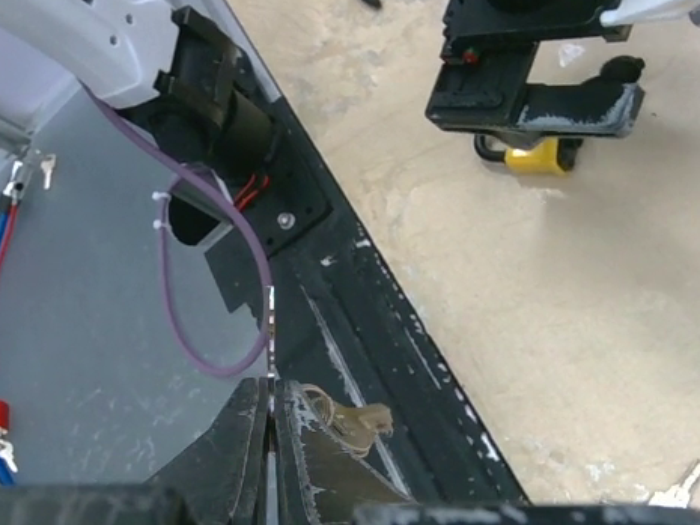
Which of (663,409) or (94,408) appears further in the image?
(94,408)

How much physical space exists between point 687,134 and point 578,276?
102 mm

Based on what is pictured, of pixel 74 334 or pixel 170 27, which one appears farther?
pixel 74 334

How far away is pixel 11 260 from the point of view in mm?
686

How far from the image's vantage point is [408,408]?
428 millimetres

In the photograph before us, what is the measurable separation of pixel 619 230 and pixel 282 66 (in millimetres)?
321

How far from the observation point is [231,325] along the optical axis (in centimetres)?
51.4

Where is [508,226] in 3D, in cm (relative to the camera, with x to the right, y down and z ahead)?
(10.1, -2.3, 43.9)

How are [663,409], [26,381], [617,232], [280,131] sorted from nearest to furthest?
1. [663,409]
2. [617,232]
3. [280,131]
4. [26,381]

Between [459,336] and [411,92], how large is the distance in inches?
7.59

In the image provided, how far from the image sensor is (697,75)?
0.410 m

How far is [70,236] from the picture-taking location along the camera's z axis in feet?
2.128

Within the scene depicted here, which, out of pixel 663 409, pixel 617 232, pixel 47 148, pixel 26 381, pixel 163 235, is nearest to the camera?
pixel 663 409

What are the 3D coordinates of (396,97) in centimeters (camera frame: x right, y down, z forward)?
(3.4, -12.6, 51.1)

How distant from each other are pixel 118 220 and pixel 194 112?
9.00 inches

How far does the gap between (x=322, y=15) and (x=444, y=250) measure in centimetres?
25.5

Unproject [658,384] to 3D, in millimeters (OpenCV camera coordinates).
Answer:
(167, 67, 371)

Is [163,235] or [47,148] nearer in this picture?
[163,235]

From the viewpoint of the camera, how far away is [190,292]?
1.789 ft

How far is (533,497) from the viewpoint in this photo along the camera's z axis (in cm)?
38.3

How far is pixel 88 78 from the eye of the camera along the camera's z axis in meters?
0.406

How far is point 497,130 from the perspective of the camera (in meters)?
0.347

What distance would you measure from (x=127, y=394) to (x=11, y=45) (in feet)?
1.351
